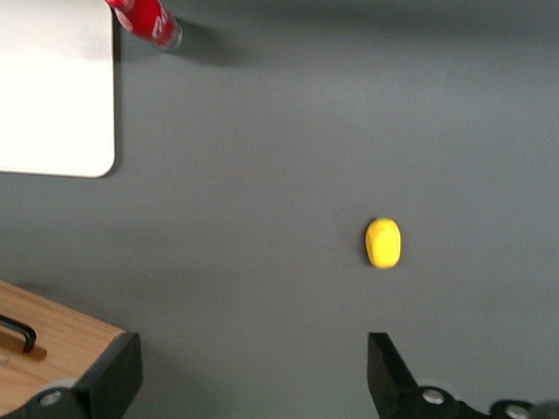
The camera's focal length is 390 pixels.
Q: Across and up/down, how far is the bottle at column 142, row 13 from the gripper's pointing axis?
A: Left: 14.0 centimetres and up: 23.5 centimetres
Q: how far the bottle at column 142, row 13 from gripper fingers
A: Approximately 41.1 centimetres
